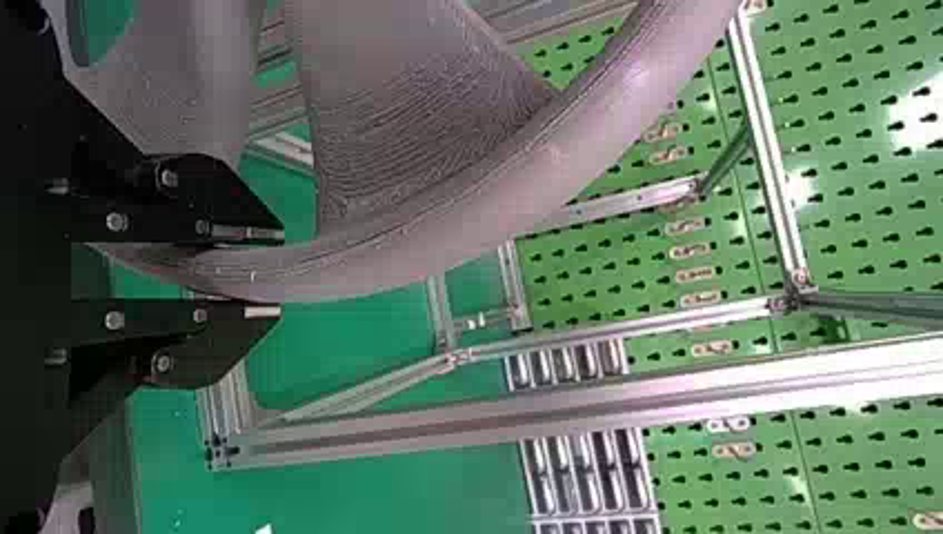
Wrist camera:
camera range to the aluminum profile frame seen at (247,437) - 27.2 cm
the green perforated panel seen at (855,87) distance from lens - 89.4 cm
